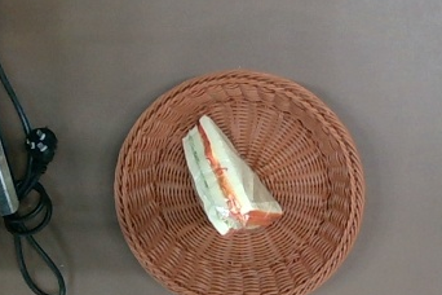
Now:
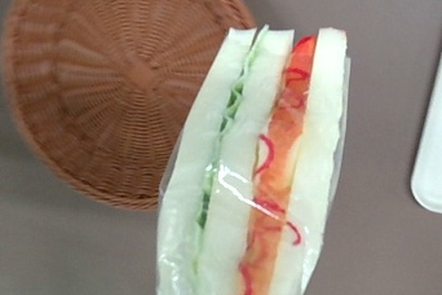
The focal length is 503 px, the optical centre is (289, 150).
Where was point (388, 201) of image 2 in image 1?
out of view
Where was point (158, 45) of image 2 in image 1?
[254, 161]
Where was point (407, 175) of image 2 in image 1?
out of view
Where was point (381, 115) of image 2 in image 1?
out of view
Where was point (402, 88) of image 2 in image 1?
out of view
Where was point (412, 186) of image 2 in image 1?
out of view
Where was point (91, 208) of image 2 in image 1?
out of view
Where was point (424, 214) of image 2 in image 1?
out of view
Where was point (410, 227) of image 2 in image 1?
out of view
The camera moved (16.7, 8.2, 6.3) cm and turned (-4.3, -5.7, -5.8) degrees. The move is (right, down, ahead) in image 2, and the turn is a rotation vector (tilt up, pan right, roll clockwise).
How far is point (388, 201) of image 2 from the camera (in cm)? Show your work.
Same point in image 1: out of view, so can't triangulate
Depth ≈ 59.4 cm
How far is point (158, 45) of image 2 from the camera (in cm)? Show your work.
Same point in image 1: (254, 161)
Lens distortion: small
With the camera's turn undone = (254, 161) rotated by (4.3, 5.7, 5.8) degrees = (305, 122)
Shift in x = 305 - 158 = 147 px
Pixels from centre = 305 - 289 = 16 px
Depth = (focal length × move right - pixels from centre × move ahead) / shift = (503 × 16.7 - 16 × 6.3) / 147 = (8400.1 - 100.8) / 147 = 8299.3 / 147 = 56.5 cm
